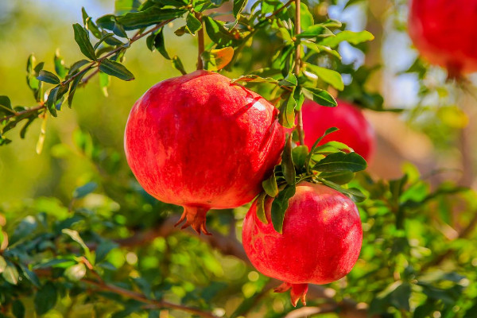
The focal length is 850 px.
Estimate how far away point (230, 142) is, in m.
0.47
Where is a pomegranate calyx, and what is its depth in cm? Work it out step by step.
Position in the image: (194, 219)
Endpoints: (183, 207), (211, 234)
Size in pixels = sqrt((211 - 183)^2 + (234 - 207)^2) = 39 px
Actual size: about 2.3 cm
Depth = focal length * actual size / size in pixels = 850 * 2.3 / 39 = 50.1 cm
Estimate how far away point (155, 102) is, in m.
0.48
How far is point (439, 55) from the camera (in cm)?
55.1
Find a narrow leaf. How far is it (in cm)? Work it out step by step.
Position in the image: (281, 207)
Endpoints: (275, 230), (288, 184)
Size in pixels = sqrt((288 - 275)^2 + (230 - 184)^2) = 48 px
Actual size: about 2.6 cm
Depth = focal length * actual size / size in pixels = 850 * 2.6 / 48 = 46.0 cm
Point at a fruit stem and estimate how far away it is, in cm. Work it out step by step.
Position in the image: (200, 42)
Endpoints: (199, 13), (200, 69)
Size in pixels = sqrt((200 - 199)^2 + (69 - 13)^2) = 56 px
Actual size: about 3.5 cm
Depth = focal length * actual size / size in pixels = 850 * 3.5 / 56 = 53.1 cm
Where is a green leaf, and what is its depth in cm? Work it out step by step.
Position in the image: (149, 17)
Endpoints: (118, 22), (186, 10)
Size in pixels = sqrt((186 - 118)^2 + (22 - 10)^2) = 69 px
Actual size: about 4.1 cm
Depth = focal length * actual size / size in pixels = 850 * 4.1 / 69 = 50.5 cm
